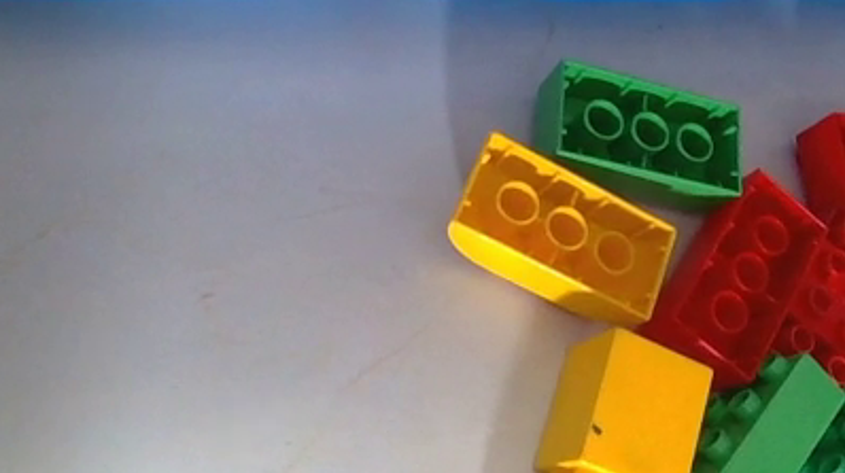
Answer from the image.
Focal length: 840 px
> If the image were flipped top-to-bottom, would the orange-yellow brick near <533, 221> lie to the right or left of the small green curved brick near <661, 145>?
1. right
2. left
2
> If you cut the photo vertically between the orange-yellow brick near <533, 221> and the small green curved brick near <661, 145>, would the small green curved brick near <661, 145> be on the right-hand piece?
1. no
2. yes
2
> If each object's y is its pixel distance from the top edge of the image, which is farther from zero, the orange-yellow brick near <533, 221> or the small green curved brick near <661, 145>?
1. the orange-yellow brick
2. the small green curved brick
1
